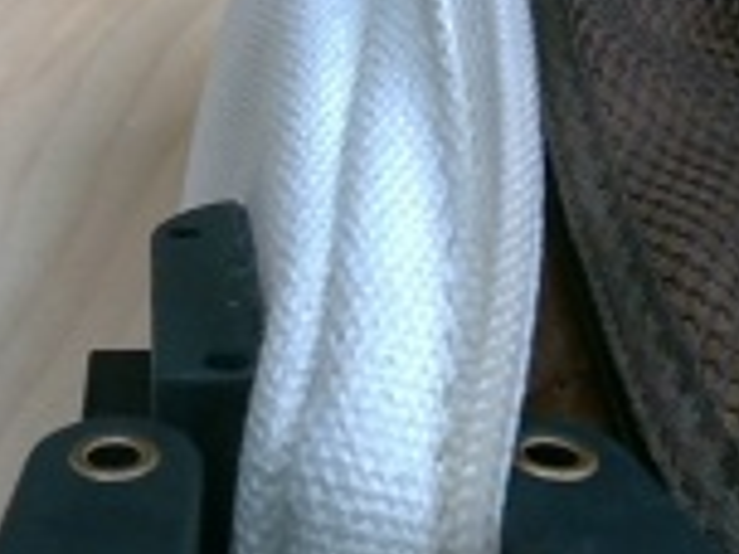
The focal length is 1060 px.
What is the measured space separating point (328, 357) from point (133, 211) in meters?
0.176

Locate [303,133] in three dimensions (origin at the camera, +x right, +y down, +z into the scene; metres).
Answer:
(-0.006, -0.013, 0.099)

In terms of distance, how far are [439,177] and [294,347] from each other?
2.1cm

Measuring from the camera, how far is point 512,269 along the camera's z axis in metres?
0.089

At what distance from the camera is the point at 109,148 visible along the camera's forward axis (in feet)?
0.857

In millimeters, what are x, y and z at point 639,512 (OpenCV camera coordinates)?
(18, 17, 77)

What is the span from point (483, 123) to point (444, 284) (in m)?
0.016

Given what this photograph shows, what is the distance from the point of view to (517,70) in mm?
98

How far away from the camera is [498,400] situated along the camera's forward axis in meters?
0.083

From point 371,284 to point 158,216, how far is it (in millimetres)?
173

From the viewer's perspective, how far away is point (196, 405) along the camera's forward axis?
0.085 meters

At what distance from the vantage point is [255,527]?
0.080 m

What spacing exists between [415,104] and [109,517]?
48 mm

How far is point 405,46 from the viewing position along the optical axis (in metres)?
0.102

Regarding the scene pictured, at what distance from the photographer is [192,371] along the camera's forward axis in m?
0.085

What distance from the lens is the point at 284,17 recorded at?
110 millimetres

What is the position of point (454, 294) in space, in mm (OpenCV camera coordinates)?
(7, 1, 89)
